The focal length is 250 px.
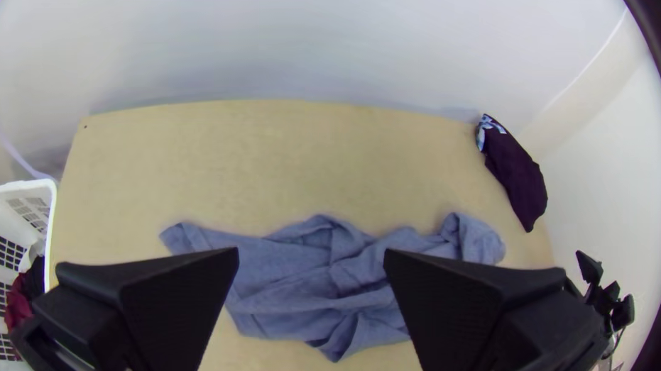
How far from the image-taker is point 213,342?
23.3cm

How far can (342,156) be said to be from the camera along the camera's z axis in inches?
16.35

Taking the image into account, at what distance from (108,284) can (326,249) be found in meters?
0.30

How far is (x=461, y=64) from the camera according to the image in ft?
1.67

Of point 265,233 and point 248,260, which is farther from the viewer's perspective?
point 265,233

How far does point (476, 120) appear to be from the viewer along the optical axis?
2.502 feet

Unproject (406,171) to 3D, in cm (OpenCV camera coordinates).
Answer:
(14.3, -2.7, 44.5)

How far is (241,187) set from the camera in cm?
33.8

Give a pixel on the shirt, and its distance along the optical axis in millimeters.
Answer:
(319, 286), 286 millimeters

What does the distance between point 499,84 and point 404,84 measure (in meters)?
0.36

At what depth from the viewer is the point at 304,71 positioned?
0.47m

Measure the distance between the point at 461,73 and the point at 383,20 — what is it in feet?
0.95

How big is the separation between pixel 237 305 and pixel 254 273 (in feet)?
0.15

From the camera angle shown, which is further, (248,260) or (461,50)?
(461,50)

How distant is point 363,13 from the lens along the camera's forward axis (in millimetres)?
367

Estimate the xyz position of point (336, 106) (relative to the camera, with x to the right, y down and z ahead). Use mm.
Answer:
(13, -155, 466)

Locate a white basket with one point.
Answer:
(21, 210)

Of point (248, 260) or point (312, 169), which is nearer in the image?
point (248, 260)

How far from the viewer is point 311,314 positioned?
10.76 inches
